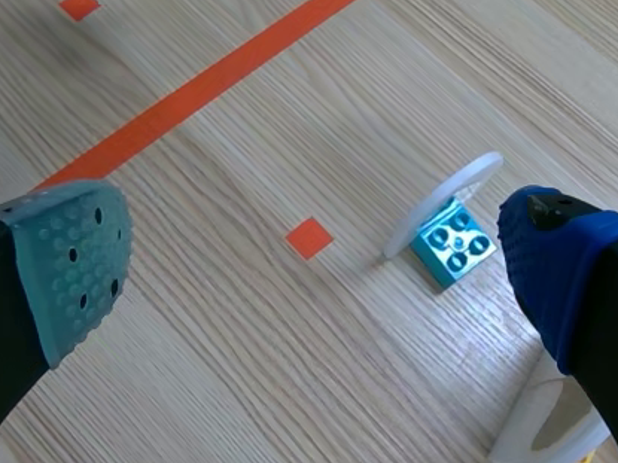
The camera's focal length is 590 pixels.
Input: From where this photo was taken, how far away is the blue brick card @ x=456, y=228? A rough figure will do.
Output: Around 31 cm
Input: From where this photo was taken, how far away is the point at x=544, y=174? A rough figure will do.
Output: Around 35 cm
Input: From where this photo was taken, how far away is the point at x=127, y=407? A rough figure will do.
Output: Around 30 cm
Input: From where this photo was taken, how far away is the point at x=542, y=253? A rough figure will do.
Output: Around 11 cm
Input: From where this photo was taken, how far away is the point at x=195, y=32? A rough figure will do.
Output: Around 38 cm
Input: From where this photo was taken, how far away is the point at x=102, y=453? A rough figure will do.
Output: Around 29 cm
